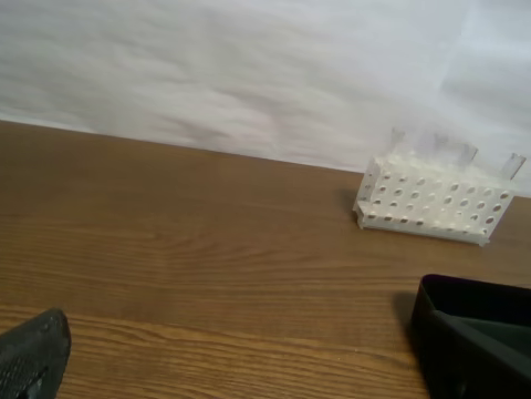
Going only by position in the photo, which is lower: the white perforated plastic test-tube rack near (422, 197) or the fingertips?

the fingertips

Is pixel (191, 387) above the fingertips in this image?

no

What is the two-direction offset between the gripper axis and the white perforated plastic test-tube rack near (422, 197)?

21.0 centimeters right, then 12.8 centimeters down

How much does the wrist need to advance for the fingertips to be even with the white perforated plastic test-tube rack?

35.6 centimeters

